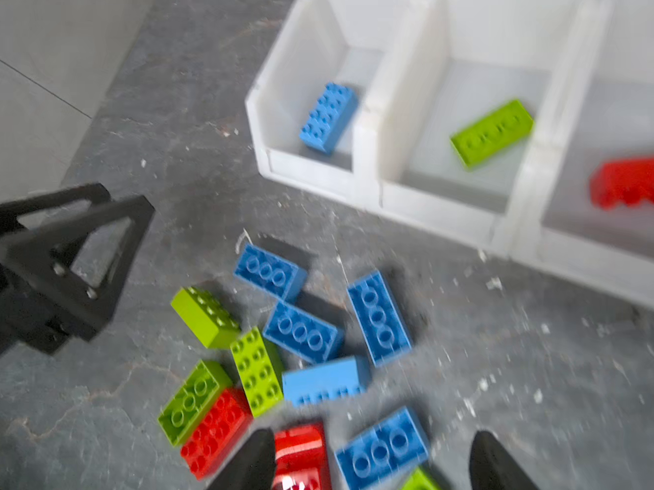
Do the gripper's fingertips sit within 0.4m of the lime green brick at (183, 414), measured in a straight line?
Answer: Yep
Straight-line distance from the fingertips of the gripper to the studded blue brick at (335, 107): at most 0.6m?
Answer: Yep
